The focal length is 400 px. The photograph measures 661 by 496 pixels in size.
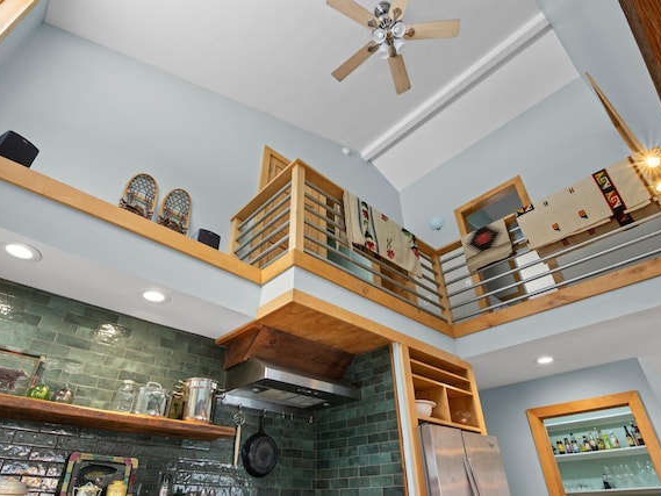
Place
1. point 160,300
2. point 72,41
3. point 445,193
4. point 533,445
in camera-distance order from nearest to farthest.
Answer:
point 160,300, point 72,41, point 533,445, point 445,193

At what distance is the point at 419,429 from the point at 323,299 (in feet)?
3.95

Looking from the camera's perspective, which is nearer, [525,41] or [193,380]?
[193,380]

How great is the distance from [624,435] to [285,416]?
3.96 metres

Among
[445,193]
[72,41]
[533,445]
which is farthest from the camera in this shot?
[445,193]

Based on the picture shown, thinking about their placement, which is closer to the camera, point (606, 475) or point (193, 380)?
point (193, 380)

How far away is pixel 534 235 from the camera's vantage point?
3782 millimetres

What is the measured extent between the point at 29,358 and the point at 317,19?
3.90 meters

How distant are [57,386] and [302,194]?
81.8 inches

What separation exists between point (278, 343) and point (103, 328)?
123 centimetres

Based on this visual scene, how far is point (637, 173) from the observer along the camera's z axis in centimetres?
344

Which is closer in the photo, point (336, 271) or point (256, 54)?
point (336, 271)

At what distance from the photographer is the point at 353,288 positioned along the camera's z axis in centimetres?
307

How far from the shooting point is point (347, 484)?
3168 mm

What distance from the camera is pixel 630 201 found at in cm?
337

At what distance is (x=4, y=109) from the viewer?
2760 millimetres

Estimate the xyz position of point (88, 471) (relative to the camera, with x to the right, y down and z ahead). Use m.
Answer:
(-1.46, 1.34, 2.38)

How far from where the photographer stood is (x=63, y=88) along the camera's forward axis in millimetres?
3156

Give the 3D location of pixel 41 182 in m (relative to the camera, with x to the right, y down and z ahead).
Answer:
(-1.58, -0.35, 2.15)

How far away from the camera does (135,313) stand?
9.24ft

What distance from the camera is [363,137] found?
5.80 m

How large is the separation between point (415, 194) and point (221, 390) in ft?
13.9

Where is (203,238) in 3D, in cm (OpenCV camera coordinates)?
(-108, -8, 339)
